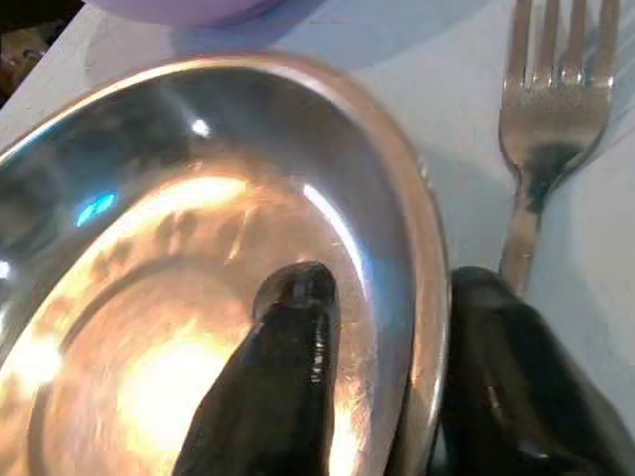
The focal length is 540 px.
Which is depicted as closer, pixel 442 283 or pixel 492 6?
pixel 442 283

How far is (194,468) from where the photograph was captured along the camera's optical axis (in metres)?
0.060

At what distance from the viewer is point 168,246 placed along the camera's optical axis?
0.537 feet

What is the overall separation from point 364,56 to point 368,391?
0.317 feet

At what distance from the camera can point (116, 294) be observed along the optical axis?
16.5 centimetres

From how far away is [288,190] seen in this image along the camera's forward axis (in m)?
0.149

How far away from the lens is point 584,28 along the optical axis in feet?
0.417

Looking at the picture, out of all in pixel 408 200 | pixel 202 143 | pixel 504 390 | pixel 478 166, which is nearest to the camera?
pixel 504 390

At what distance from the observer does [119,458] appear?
13.2 centimetres

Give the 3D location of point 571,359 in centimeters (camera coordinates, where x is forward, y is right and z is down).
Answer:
(7.8, 3.8, 1.8)

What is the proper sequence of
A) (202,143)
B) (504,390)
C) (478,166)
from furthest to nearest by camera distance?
1. (202,143)
2. (478,166)
3. (504,390)

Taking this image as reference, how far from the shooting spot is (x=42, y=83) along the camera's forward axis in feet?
0.866

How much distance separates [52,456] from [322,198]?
0.099m

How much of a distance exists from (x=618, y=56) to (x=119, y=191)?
0.476 ft

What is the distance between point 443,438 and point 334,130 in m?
0.075

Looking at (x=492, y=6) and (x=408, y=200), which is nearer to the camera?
(x=408, y=200)

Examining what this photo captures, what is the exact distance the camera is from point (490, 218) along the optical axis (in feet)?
0.382

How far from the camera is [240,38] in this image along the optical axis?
0.189 m

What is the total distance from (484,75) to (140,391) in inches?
4.72

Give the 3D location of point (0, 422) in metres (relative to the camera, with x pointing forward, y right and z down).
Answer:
(0.157, -0.092, 0.054)

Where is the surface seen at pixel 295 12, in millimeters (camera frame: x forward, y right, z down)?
(187, -7, -77)

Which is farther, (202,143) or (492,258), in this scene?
(202,143)

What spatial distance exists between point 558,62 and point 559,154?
1.05 inches
